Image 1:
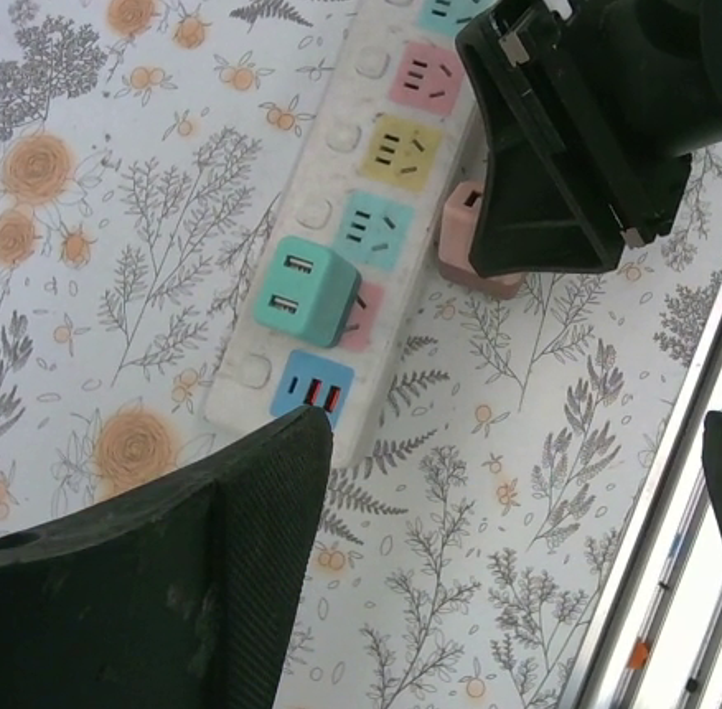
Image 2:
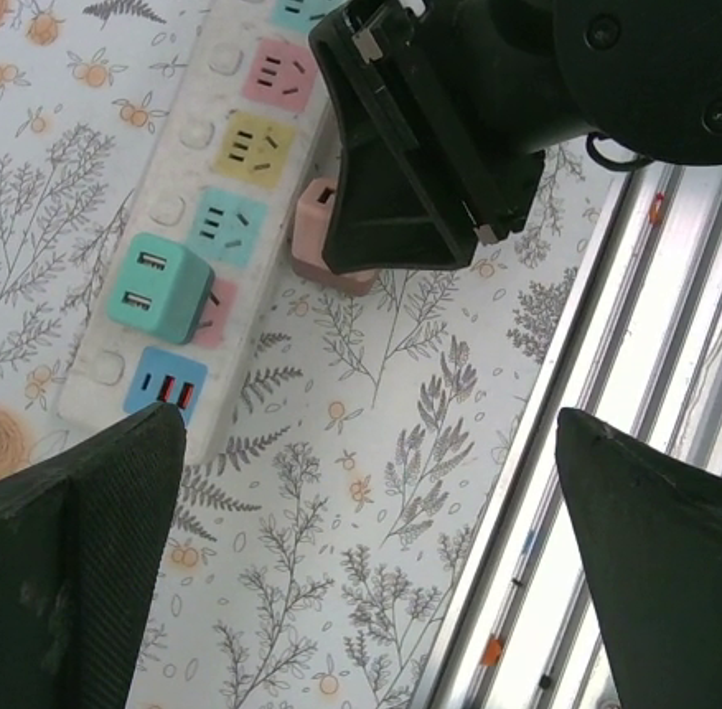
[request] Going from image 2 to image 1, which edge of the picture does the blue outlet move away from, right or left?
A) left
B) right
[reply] A)
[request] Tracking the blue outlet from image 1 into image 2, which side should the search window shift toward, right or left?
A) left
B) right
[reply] A)
